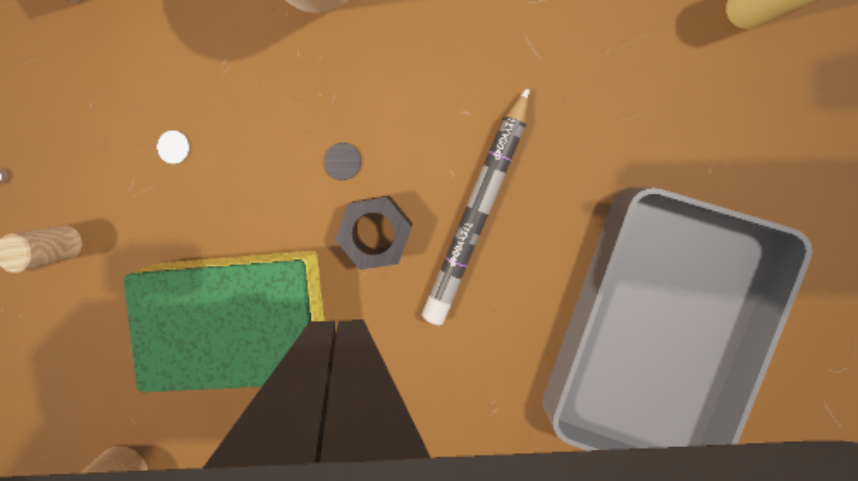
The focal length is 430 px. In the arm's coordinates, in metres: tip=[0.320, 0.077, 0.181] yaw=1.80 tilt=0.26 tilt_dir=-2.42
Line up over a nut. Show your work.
Nut: at (360, 246)
Going straight down, the gripper lands at: (385, 238)
Error right in the image ~ -0.014 m
Error up in the image ~ -0.002 m
Image right, in the arm's axes = (cos(yaw), sin(yaw)) = (cos(1.80), sin(1.80)) = (-0.227, 0.974)
Image up, in the arm's axes = (-sin(yaw), cos(yaw)) = (-0.974, -0.227)
Move = error right * image right + error up * image up = -0.014 * (-0.227, 0.974) + (-0.002) * (-0.974, -0.227) = (0.005, -0.013) m
New position = tip + move = (0.320, 0.077) + (0.005, -0.013) = (0.325, 0.064) m
Length of the move = sqrt(0.005**2 + (-0.013)**2) = 0.014 m
Already lined up (within 0.02 m)? 0.014 < 0.02, so yes
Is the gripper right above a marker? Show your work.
Marker: at (477, 212)
Going straight down, the gripper lands at: (385, 238)
Error right in the image ~ 0.053 m
Error up in the image ~ 0.016 m
Image right, in the arm's axes = (cos(yaw), sin(yaw)) = (cos(1.80), sin(1.80)) = (-0.227, 0.974)
Image up, in the arm's axes = (-sin(yaw), cos(yaw)) = (-0.974, -0.227)
Move = error right * image right + error up * image up = 0.053 * (-0.227, 0.974) + 0.016 * (-0.974, -0.227) = (-0.028, 0.048) m
New position = tip + move = (0.320, 0.077) + (-0.028, 0.048) = (0.292, 0.125) m
Length of the move = sqrt((-0.028)**2 + 0.048**2) = 0.056 m
Lined up (within 0.02 m)? 0.056 >= 0.02, so no
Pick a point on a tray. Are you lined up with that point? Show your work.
Tray: at (673, 323)
Going straight down, the gripper lands at: (385, 238)
Error right in the image ~ 0.163 m
Error up in the image ~ -0.051 m
Image right, in the arm's axes = (cos(yaw), sin(yaw)) = (cos(1.80), sin(1.80)) = (-0.227, 0.974)
Image up, in the arm's axes = (-sin(yaw), cos(yaw)) = (-0.974, -0.227)
Move = error right * image right + error up * image up = 0.163 * (-0.227, 0.974) + (-0.051) * (-0.974, -0.227) = (0.013, 0.170) m
New position = tip + move = (0.320, 0.077) + (0.013, 0.170) = (0.333, 0.247) m
Length of the move = sqrt(0.013**2 + 0.170**2) = 0.170 m
Lined up (within 0.02 m)? 0.170 >= 0.02, so no
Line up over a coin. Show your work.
Coin: at (343, 160)
Going straight down, the gripper lands at: (385, 238)
Error right in the image ~ -0.025 m
Error up in the image ~ 0.049 m
Image right, in the arm's axes = (cos(yaw), sin(yaw)) = (cos(1.80), sin(1.80)) = (-0.227, 0.974)
Image up, in the arm's axes = (-sin(yaw), cos(yaw)) = (-0.974, -0.227)
Move = error right * image right + error up * image up = -0.025 * (-0.227, 0.974) + 0.049 * (-0.974, -0.227) = (-0.042, -0.035) m
New position = tip + move = (0.320, 0.077) + (-0.042, -0.035) = (0.278, 0.042) m
Length of the move = sqrt((-0.042)**2 + (-0.035)**2) = 0.055 m
Already lined up (within 0.02 m)? 0.055 >= 0.02, so no
